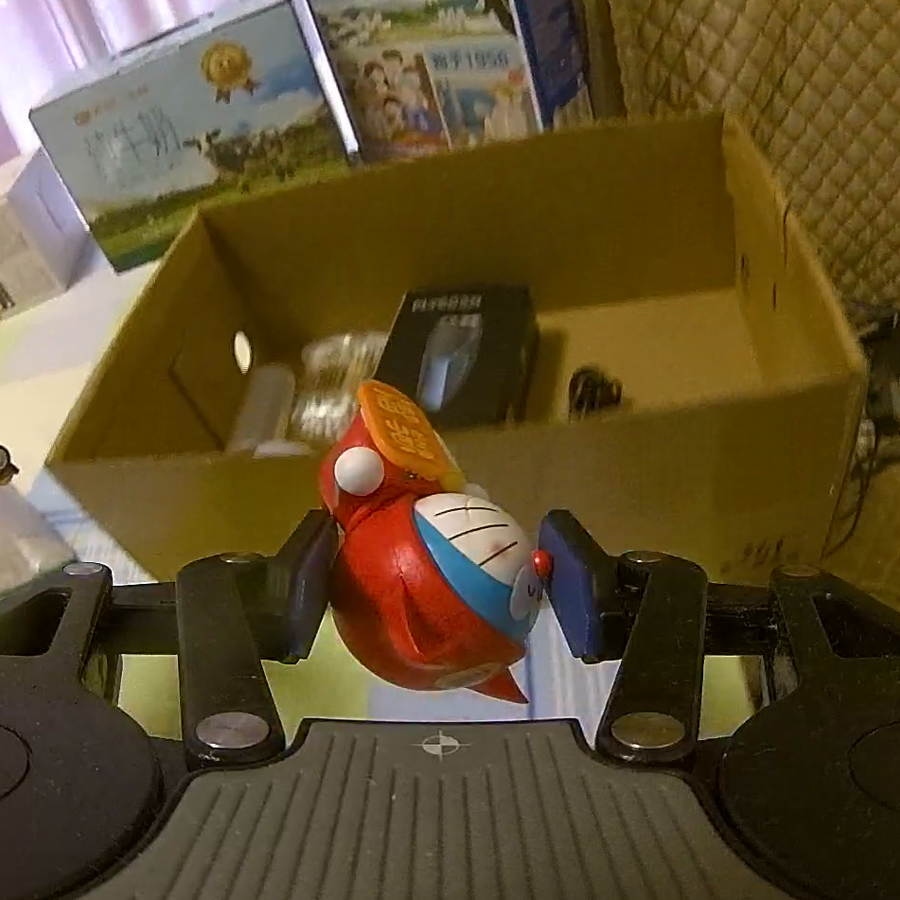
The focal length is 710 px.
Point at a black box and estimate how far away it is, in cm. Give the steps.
Position in the image: (459, 348)
Endpoints: (379, 364), (533, 353)
Size in the image = sqrt((533 - 379)^2 + (364 - 353)^2) = 154 px
Real size: about 8.7 cm
Distance = focal length * real size / size in the image = 710 * 8.7 / 154 = 40.1 cm
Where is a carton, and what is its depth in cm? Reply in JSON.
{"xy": [659, 251], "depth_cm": 42.2}
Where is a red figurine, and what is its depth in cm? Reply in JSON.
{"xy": [438, 579], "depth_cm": 11.6}
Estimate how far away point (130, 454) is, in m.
0.340
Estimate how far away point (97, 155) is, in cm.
60.1
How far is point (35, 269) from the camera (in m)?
0.672
